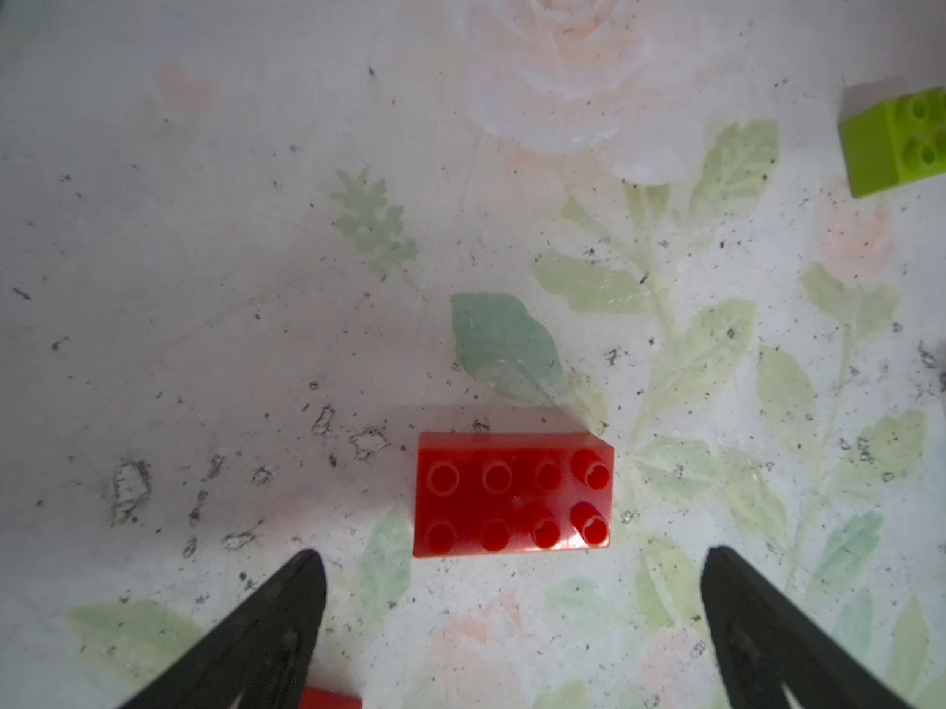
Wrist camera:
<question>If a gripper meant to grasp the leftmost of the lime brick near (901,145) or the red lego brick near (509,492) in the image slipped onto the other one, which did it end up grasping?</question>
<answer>The lime brick</answer>
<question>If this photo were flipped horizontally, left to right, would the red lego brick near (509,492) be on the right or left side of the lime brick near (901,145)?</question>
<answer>Right</answer>
